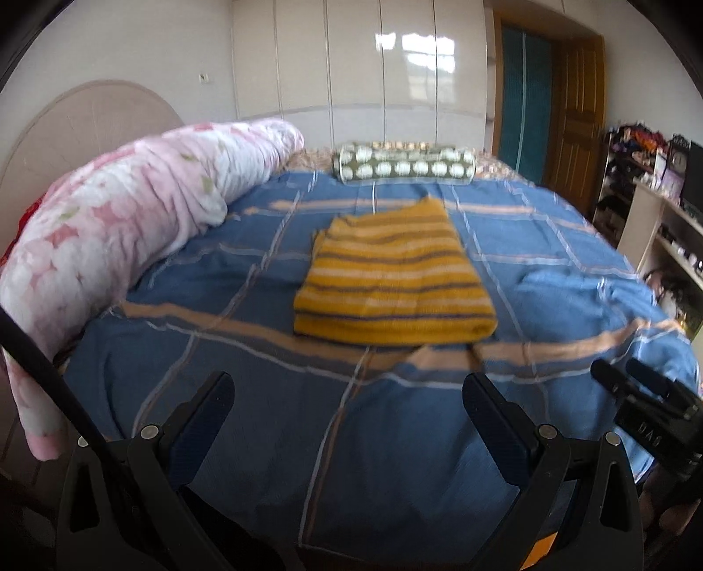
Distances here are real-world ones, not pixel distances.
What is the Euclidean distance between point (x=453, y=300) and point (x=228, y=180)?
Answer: ~0.549 m
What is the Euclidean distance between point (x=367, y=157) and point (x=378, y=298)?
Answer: ~0.535 m
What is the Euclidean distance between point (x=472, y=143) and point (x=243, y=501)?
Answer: ~2.528 m
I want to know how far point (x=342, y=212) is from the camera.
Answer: ~0.550 m
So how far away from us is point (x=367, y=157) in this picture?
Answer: ~0.664 m
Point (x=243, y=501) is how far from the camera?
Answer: ~0.145 m
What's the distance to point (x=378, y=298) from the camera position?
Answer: ~0.282 m
